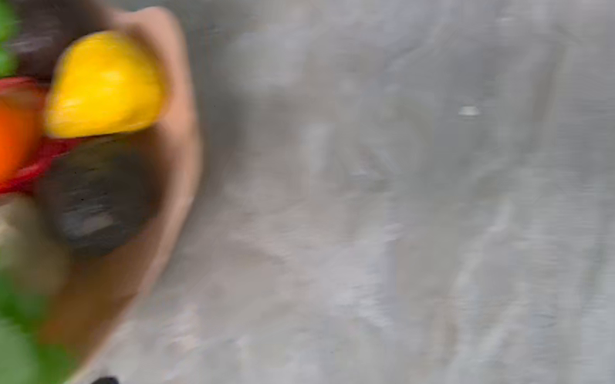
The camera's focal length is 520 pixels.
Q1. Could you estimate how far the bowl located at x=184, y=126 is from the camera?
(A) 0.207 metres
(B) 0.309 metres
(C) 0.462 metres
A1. B

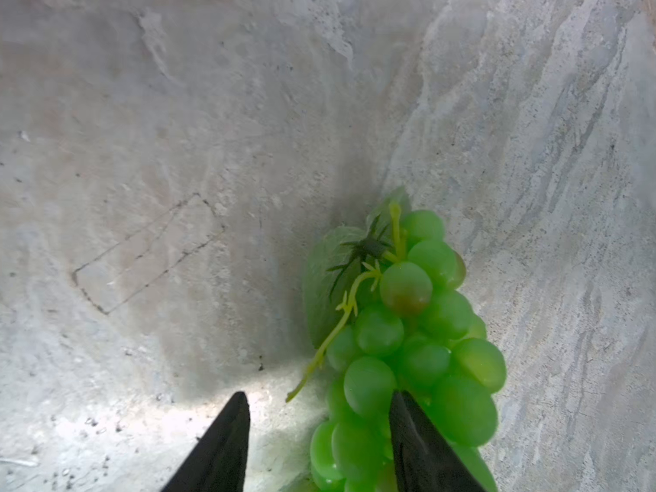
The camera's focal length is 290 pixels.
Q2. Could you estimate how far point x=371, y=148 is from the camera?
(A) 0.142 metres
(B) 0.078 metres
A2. A

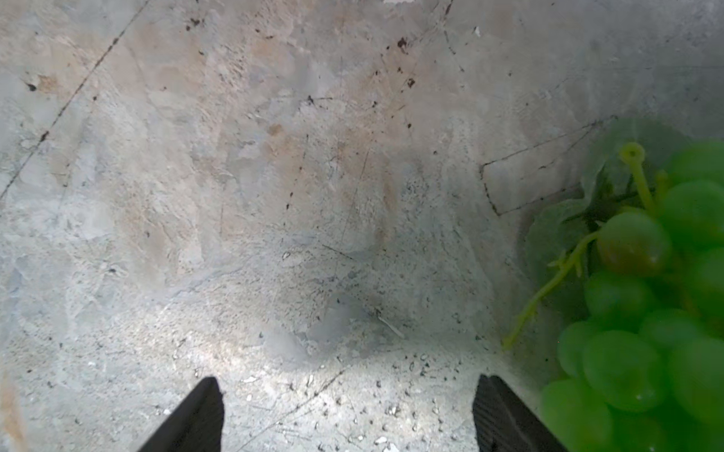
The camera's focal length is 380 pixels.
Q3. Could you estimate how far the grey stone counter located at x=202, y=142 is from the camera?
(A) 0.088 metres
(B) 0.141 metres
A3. B

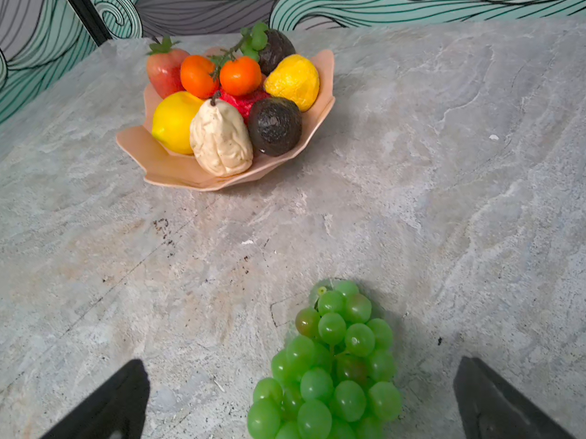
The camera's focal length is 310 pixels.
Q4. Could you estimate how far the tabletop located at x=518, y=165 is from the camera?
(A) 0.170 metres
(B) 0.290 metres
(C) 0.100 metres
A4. B

